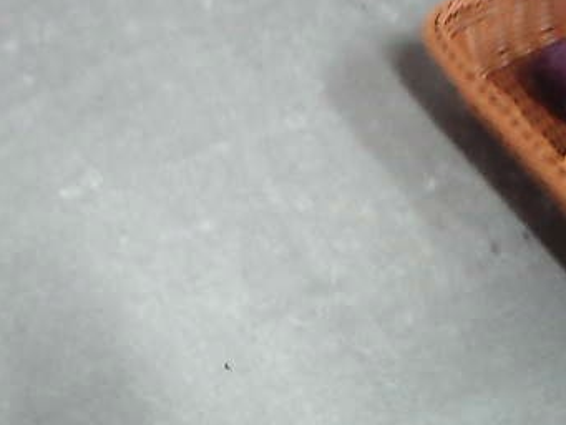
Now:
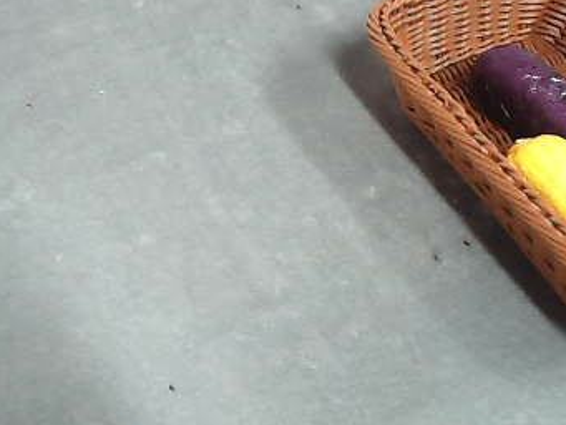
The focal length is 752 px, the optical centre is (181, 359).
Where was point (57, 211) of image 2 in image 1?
[122, 197]
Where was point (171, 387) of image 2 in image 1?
[227, 366]
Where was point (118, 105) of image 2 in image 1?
[184, 99]
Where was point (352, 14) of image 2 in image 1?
[417, 14]
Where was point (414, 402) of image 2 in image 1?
[467, 389]
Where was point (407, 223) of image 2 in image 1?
[466, 216]
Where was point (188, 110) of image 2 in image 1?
[251, 104]
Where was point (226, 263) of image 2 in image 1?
[284, 250]
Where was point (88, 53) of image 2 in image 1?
[157, 50]
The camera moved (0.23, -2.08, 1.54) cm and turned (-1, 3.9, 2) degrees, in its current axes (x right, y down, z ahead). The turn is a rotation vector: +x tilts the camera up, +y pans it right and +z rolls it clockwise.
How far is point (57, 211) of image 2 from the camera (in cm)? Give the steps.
Match in image 1: (122, 197)
Lens distortion: small
With the camera's turn undone = (122, 197) rotated by (1, -3.9, -2) degrees = (64, 185)
Parallax in y = 185 - 211 = -26 px
Pixels from centre = 185 - 359 = -174 px
Depth = (focal length * move down - pixels from centre * move ahead) / parallax = (752 * (-2.08) - (-174) * 1.54) / (-26) = (-1564.16 - (-267.96)) / (-26) = -1296.2 / (-26) = 49.9 cm
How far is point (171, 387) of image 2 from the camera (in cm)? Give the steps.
Match in image 1: (227, 366)
Lens distortion: small
With the camera's turn undone = (227, 366) rotated by (1, -3.9, -2) degrees = (176, 352)
Parallax in y = 352 - 387 = -35 px
Pixels from centre = 352 - 359 = -7 px
Depth = (focal length * move down - pixels from centre * move ahead) / parallax = (752 * (-2.08) - (-7) * 1.54) / (-35) = (-1564.16 - (-10.78)) / (-35) = -1553.38 / (-35) = 44.4 cm
